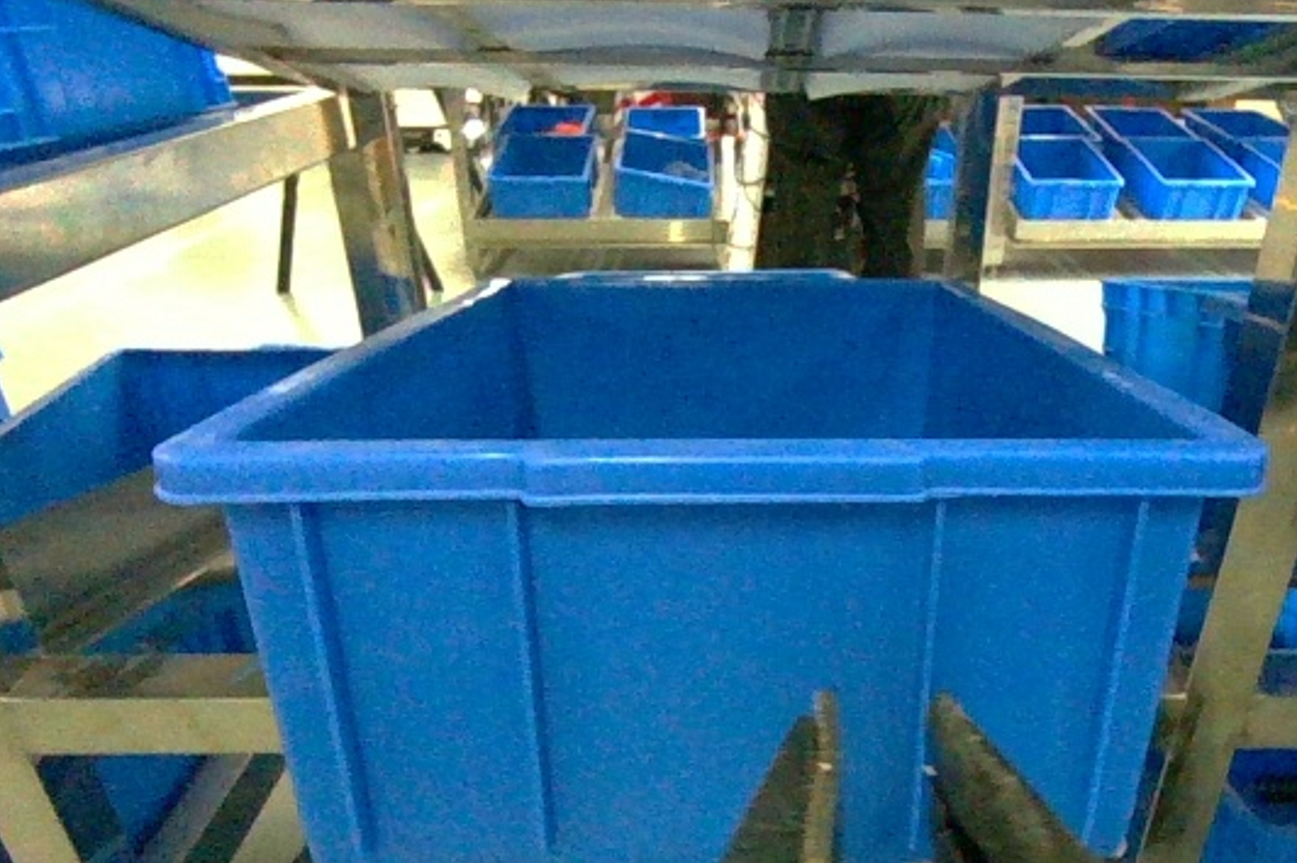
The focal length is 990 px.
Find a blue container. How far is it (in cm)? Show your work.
Pixel: (722, 588)
Edge pixels: (247, 581), (1186, 561)
Apparent size = √((1186 - 247)² + (581 - 561)²) = 939 px
Actual size ≈ 30.3 cm
Distance = focal length · actual size / apparent size = 990 · 30.3 / 939 = 31.9 cm
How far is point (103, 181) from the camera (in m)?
0.66
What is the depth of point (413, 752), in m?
0.34
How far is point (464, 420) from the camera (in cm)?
59.5
